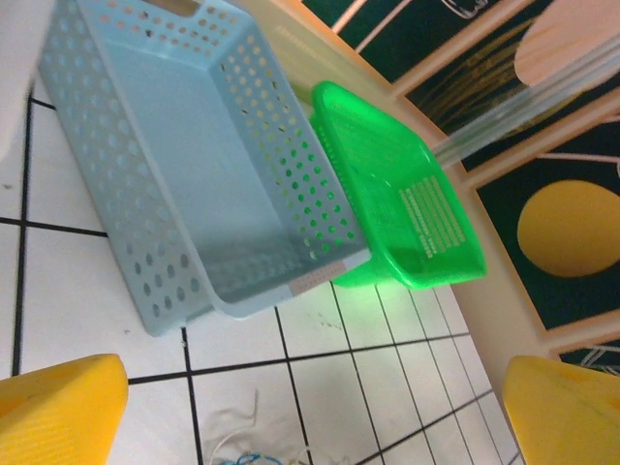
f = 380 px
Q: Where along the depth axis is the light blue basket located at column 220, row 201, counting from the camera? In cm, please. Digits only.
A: 36.2
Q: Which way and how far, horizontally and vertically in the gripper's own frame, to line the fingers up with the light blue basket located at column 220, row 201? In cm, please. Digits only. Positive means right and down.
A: [-8.6, 6.0]
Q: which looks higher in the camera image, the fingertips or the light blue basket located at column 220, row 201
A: the light blue basket located at column 220, row 201
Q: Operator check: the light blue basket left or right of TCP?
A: left
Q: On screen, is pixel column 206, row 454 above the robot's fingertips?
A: no
